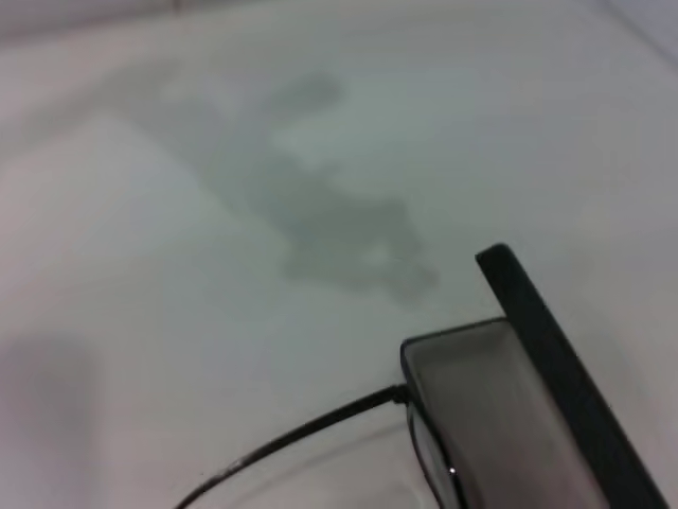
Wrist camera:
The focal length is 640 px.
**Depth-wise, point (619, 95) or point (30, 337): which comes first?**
point (30, 337)

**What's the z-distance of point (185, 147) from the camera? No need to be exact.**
47 centimeters

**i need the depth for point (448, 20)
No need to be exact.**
57 centimeters

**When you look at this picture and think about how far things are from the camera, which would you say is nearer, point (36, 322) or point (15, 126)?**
point (36, 322)

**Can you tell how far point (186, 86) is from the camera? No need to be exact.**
52 centimeters

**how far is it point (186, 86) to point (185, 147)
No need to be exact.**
8 centimeters

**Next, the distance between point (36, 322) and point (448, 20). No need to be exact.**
41 centimeters

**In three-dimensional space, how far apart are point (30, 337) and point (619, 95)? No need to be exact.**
43 centimeters

